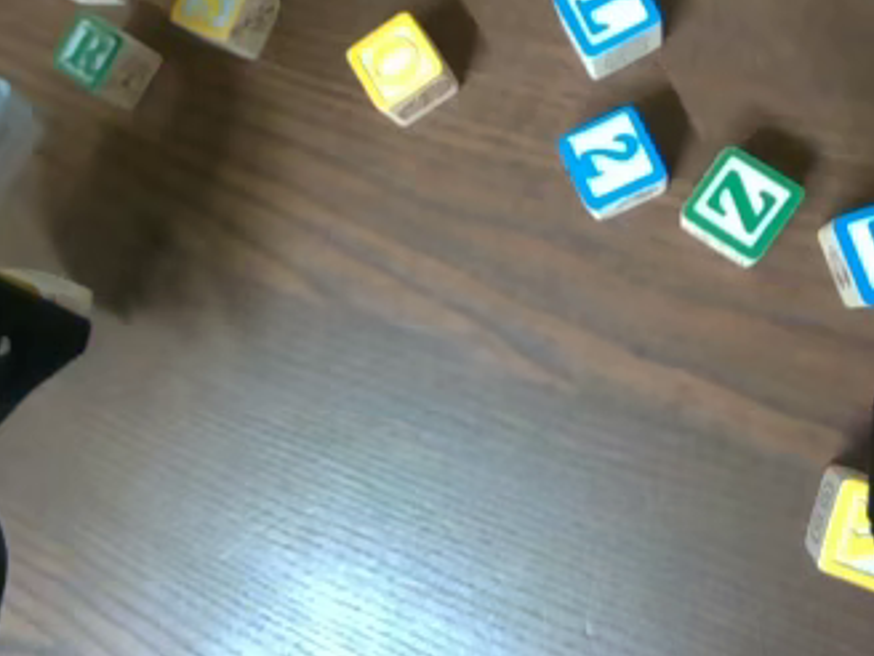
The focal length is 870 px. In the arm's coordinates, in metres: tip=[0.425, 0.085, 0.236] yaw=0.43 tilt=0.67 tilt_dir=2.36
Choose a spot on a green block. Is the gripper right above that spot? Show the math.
Green block: at (744, 204)
Spot straight below the gripper: (584, 416)
Error right in the image ≈ 0.058 m
Error up in the image ≈ 0.071 m
Image right, in the arm's axes = (cos(yaw), sin(yaw)) = (cos(0.43), sin(0.43)) = (0.909, 0.417)
Image up, in the arm's axes = (-sin(yaw), cos(yaw)) = (-0.417, 0.909)
Move = error right · image right + error up · image up = 0.058 · (0.909, 0.417) + 0.071 · (-0.417, 0.909) = (0.023, 0.089) m
Goal = tip + move = (0.425, 0.085) + (0.023, 0.089) = (0.448, 0.174) m
Length of the move = √(0.023² + 0.089²) = 0.092 m
Lined up (within 0.02 m)? 0.092 ≥ 0.02, so no
